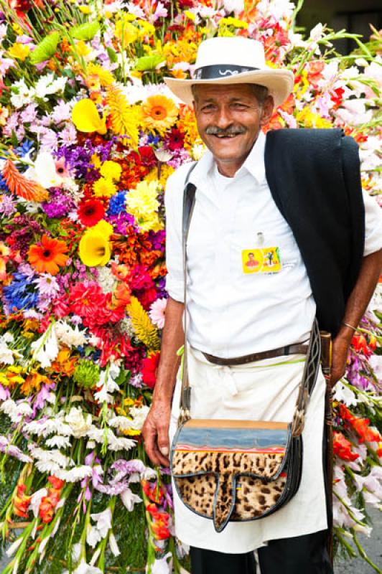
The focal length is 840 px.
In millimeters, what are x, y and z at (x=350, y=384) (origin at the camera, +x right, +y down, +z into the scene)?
(563, 346, 2977)

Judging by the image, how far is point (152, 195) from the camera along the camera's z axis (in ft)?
9.16

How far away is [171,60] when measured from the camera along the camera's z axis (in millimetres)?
2926

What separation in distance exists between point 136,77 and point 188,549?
5.28 feet

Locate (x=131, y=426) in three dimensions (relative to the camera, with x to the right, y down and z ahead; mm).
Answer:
(-192, 452, 2734)

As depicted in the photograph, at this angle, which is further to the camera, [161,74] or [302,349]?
[161,74]

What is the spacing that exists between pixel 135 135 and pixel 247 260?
79 centimetres

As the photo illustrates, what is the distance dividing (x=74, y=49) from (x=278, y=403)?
4.58ft

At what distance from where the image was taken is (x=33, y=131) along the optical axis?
288cm

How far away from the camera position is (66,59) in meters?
2.94

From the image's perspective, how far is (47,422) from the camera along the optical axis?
8.97ft

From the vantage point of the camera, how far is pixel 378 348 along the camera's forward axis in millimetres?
3273

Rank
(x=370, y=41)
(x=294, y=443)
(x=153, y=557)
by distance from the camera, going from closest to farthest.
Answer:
(x=294, y=443), (x=153, y=557), (x=370, y=41)

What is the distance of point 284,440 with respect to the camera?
2.10 metres

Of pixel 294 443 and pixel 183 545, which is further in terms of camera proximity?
pixel 183 545

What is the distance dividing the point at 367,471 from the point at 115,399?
96cm

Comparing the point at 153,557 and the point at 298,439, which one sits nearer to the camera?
the point at 298,439

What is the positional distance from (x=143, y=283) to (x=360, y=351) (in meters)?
0.81

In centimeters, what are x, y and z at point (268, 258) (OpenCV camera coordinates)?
(21, -8, 224)

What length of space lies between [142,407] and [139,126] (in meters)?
0.95

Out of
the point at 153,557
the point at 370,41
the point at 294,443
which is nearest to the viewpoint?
the point at 294,443

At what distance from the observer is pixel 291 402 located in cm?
228

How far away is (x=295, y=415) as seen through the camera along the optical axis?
2193 millimetres
